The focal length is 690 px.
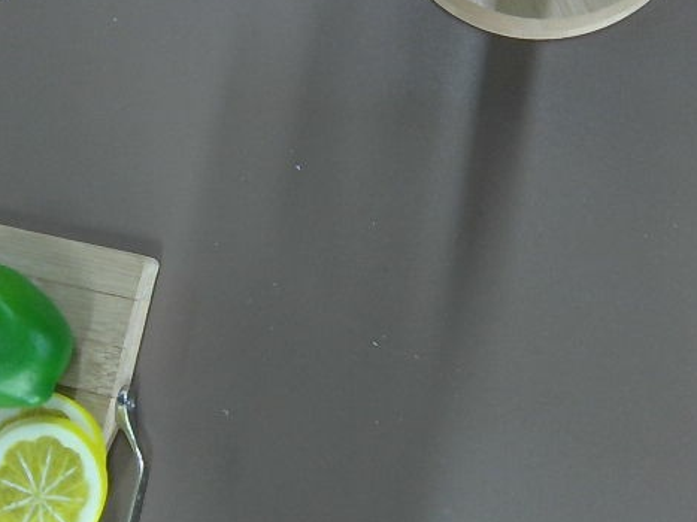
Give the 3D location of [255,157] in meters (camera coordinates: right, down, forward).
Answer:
(-0.045, -0.051, 0.336)

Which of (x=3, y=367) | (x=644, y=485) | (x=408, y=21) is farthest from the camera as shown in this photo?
(x=408, y=21)

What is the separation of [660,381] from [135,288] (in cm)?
24.1

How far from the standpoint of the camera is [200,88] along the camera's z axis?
0.341m

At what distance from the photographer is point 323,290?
0.327m

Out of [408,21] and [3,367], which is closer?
[3,367]

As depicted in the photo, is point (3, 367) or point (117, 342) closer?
point (3, 367)

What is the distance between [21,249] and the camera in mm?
326

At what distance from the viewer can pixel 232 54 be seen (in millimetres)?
341

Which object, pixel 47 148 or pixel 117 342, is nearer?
pixel 117 342

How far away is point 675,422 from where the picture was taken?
0.307 m

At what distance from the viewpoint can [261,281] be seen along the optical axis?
33.0cm

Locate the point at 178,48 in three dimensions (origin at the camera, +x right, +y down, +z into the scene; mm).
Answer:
(-86, -107, 344)

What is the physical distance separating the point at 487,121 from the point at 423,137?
1.24 inches

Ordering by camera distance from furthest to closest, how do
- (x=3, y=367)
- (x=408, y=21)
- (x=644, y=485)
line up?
(x=408, y=21) → (x=644, y=485) → (x=3, y=367)

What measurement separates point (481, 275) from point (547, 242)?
34 millimetres

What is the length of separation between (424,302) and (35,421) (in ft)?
0.585

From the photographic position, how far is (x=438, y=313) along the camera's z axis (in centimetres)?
32.1

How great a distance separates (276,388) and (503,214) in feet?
0.439

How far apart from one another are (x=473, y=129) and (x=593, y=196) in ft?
0.209

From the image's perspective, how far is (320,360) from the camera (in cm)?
32.5

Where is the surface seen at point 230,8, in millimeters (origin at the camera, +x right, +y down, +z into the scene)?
(-59, -128, 343)

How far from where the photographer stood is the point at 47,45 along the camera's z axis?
351 mm
